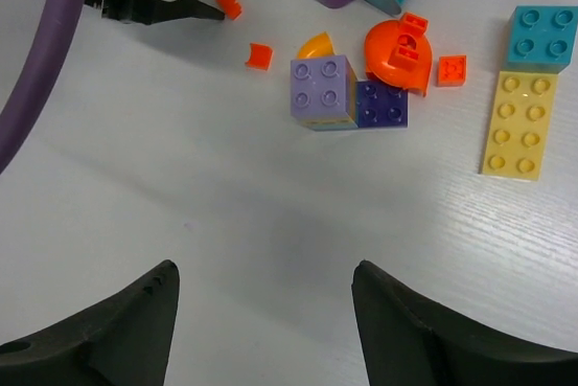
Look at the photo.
Which side edge of the image is the teal brick at (546, 37) not nearer to than the dark purple brick at (382, 103), left or right?
A: left
B: right
A: left
If the photo were rotated 180 degrees, would the teal brick at (546, 37) be to the right or left of the lilac brick at (322, 88)?
A: left
B: right
A: left
